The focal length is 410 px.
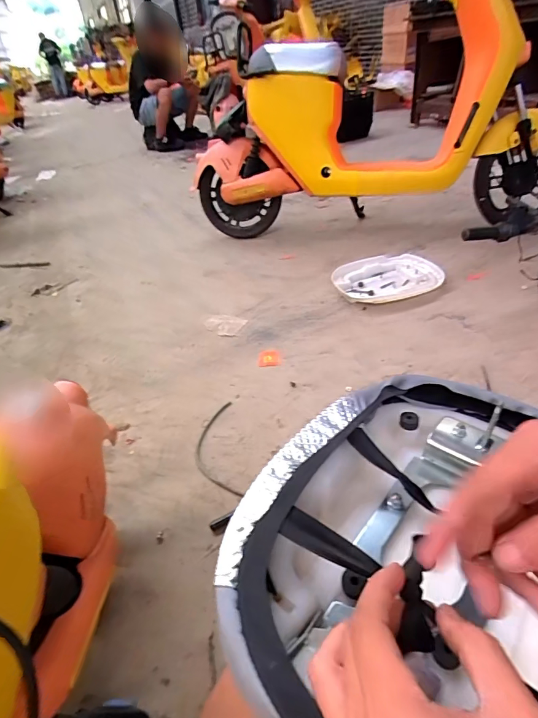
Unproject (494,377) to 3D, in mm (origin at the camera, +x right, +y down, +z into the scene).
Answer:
(553, 44, 1007)

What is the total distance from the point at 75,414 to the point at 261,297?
94.9cm

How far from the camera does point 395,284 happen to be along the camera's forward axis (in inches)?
55.20

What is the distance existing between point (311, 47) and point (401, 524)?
172.5 cm

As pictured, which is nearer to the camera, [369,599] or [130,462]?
[369,599]

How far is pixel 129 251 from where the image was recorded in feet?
6.222

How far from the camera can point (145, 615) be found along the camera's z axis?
2.203 ft

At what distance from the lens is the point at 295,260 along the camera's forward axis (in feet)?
5.448

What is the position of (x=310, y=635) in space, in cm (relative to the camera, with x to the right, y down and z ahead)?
(2.6, 17.6, 26.2)

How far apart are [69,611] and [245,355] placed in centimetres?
78.7

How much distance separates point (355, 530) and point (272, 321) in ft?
3.303

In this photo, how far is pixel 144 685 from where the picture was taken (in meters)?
0.598

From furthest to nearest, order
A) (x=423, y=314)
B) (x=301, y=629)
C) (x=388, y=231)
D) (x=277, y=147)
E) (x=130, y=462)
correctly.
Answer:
(x=388, y=231) > (x=277, y=147) > (x=423, y=314) > (x=130, y=462) > (x=301, y=629)

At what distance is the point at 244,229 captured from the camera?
1.901 meters

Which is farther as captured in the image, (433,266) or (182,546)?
(433,266)

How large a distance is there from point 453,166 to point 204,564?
5.214 feet

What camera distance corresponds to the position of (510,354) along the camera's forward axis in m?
1.077

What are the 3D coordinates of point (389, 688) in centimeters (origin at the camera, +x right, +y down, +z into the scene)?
(4.7, 13.0, 16.2)

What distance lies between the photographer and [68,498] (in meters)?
0.508

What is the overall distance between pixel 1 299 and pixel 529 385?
6.117 feet

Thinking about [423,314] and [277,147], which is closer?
[423,314]

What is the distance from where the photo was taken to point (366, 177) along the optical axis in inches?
63.50

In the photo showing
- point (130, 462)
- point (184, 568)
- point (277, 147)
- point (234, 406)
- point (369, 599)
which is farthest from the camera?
point (277, 147)
